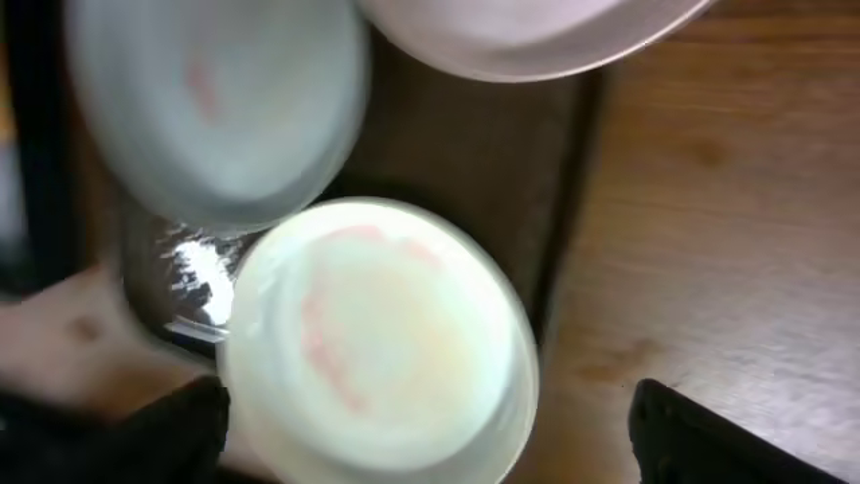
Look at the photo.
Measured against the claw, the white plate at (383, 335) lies left.
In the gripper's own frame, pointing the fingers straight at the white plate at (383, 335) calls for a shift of 26 millimetres to the left and 89 millimetres down.
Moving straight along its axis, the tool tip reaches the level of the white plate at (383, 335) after 141 millimetres.
